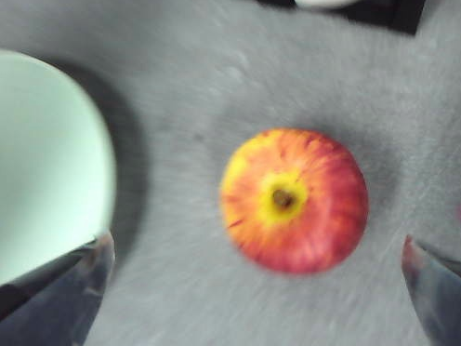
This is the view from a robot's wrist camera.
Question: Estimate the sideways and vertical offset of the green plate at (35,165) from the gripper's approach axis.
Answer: Left by 5.8 in, down by 1.1 in

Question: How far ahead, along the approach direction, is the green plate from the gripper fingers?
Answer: About 5.7 in

